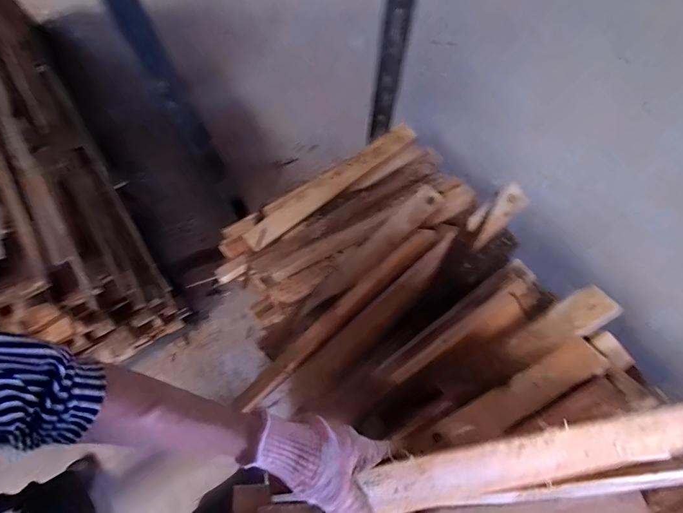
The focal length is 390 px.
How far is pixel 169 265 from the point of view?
51.29 inches

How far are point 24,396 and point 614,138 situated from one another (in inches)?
65.79

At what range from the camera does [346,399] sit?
675 millimetres

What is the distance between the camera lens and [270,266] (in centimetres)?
83.8

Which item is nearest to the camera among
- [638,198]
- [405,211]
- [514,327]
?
[514,327]

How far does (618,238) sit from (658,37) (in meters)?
0.683

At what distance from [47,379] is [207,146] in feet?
4.217

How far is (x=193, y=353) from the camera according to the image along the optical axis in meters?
1.206

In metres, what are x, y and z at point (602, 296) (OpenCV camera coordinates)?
(0.418, 0.063, 0.630)

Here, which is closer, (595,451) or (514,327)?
(595,451)

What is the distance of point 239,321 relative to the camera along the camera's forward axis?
1.220 metres

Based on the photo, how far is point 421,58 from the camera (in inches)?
61.45

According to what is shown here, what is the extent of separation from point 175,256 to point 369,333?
840mm

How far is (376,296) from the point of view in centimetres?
73.8

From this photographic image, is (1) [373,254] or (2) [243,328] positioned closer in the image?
(1) [373,254]

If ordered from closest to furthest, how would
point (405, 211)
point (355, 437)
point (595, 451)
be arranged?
point (355, 437), point (595, 451), point (405, 211)

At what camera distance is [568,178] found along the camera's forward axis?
1.407 m

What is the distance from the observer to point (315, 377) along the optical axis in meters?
0.711

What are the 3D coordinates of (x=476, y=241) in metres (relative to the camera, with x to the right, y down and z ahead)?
(0.266, -0.029, 0.773)

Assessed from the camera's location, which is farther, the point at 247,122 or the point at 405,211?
the point at 247,122

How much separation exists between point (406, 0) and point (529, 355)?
2.027 ft

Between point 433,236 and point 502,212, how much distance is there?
0.483 ft

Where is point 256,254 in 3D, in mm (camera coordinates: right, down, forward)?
(-197, -5, 901)
